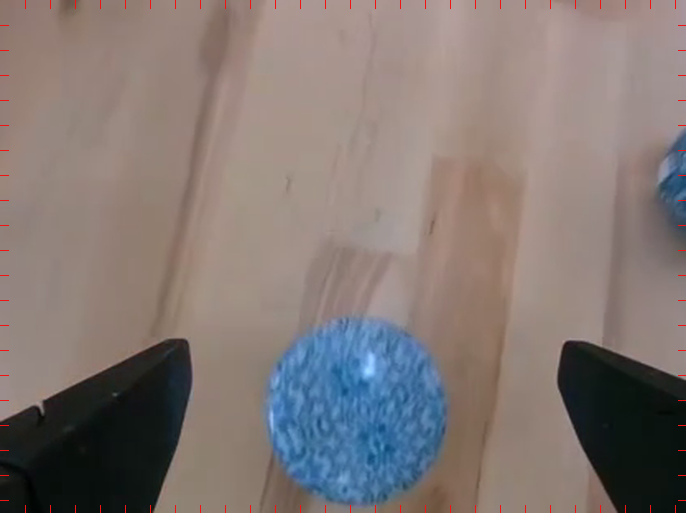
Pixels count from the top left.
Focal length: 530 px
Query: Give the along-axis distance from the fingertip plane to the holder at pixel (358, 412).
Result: 0.057 m.
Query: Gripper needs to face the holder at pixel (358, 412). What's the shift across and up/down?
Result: Shift 0.001 m left and 0.052 m down.
